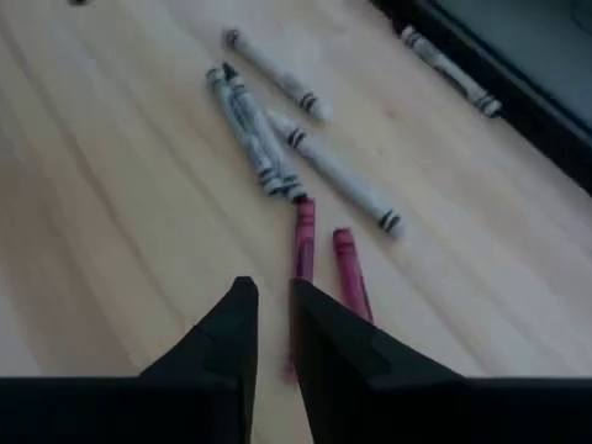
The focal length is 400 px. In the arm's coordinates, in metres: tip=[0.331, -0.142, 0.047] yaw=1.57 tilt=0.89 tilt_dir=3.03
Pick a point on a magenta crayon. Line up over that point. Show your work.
Magenta crayon: pixel (353, 287)
Going straight down, the gripper lands at: (247, 342)
Gap right in the picture ~ 0.045 m
Gap up in the picture ~ 0.023 m
Picture right, in the arm's axes = (cos(yaw), sin(yaw)) = (cos(1.57), sin(1.57)) = (0.001, 1.000)
Picture up, in the arm's axes = (-sin(yaw), cos(yaw)) = (-1.000, 0.001)
Move = gap right * picture right + gap up * picture up = 0.045 * (0.001, 1.000) + 0.023 * (-1.000, 0.001) = (-0.023, 0.045) m
Goal = tip + move = (0.331, -0.142) + (-0.023, 0.045) = (0.308, -0.097) m
Distance to move = sqrt((-0.023)**2 + 0.045**2) = 0.051 m
Lined up already (within 0.02 m)? 0.051 >= 0.02, so no
